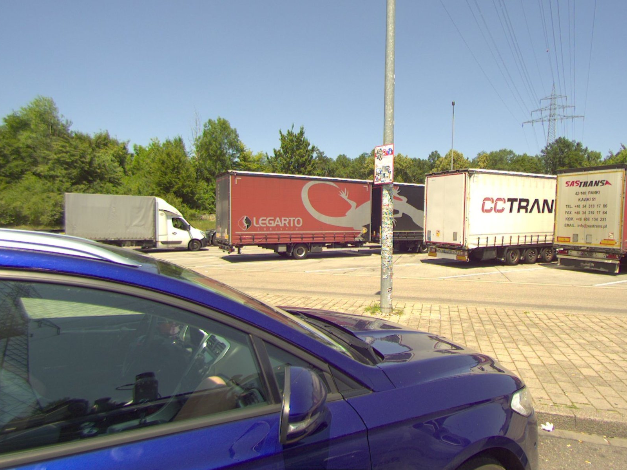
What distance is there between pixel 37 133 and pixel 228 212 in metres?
36.7

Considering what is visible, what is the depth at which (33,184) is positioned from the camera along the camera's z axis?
37.2 meters

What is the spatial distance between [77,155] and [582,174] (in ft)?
132

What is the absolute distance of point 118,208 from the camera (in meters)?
22.0

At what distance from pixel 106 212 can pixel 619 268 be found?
24.6 metres

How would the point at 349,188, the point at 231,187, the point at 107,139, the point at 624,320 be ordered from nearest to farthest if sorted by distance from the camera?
the point at 624,320
the point at 231,187
the point at 349,188
the point at 107,139

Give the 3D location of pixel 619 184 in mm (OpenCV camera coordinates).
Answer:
(11221, -1780, 13507)

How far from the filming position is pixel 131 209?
22293 mm

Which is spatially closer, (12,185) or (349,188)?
(349,188)

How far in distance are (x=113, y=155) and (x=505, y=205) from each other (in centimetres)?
4261

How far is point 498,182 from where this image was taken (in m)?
16.3

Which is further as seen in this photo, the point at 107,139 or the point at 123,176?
the point at 107,139

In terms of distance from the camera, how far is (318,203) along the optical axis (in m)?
19.6

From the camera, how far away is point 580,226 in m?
14.8

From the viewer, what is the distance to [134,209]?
2240 centimetres

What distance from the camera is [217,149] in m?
40.9

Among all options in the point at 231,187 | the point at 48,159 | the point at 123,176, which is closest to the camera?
the point at 231,187

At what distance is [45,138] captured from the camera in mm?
43529

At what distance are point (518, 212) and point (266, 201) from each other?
1163 centimetres

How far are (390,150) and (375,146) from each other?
0.32 meters

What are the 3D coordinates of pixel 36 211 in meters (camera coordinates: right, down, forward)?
(-20.47, -1.64, 29.93)

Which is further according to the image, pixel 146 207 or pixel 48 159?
pixel 48 159

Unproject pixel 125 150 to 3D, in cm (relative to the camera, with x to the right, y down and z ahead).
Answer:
(-2264, -987, 4829)
